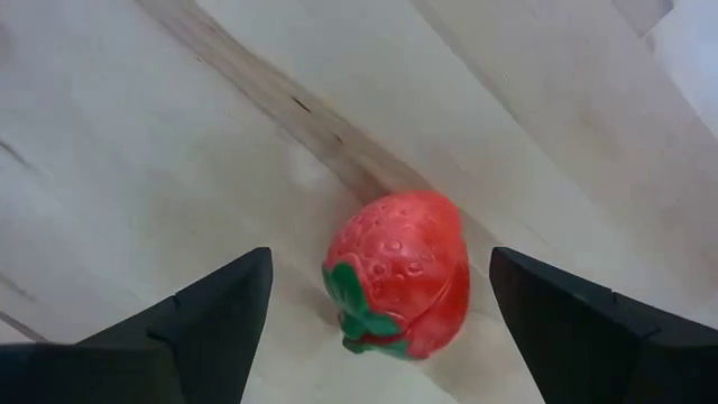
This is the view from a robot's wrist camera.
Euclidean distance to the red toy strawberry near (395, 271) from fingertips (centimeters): 1.7
